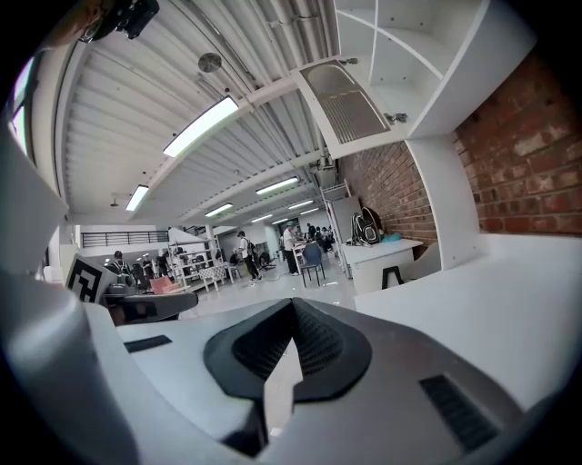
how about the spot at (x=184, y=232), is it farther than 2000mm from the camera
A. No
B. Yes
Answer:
B
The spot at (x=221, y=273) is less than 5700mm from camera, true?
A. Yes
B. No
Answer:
A
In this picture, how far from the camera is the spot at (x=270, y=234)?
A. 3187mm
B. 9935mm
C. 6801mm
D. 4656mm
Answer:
D
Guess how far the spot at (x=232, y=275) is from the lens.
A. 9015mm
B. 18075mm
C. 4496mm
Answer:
C
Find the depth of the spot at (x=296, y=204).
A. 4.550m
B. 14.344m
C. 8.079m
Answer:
A
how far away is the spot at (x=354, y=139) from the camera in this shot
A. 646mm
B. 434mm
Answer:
B
